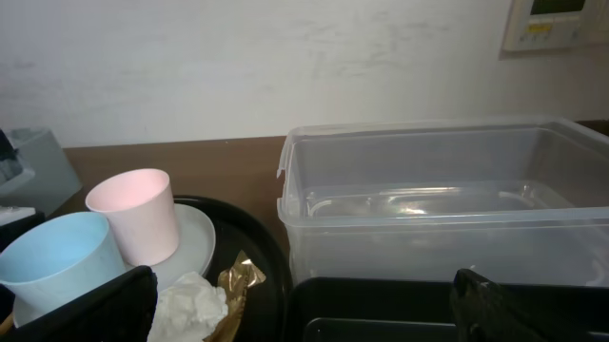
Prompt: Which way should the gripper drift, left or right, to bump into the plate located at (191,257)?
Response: left

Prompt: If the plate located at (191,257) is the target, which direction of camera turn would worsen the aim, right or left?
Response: right

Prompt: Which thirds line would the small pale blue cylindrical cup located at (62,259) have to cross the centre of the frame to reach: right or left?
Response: right

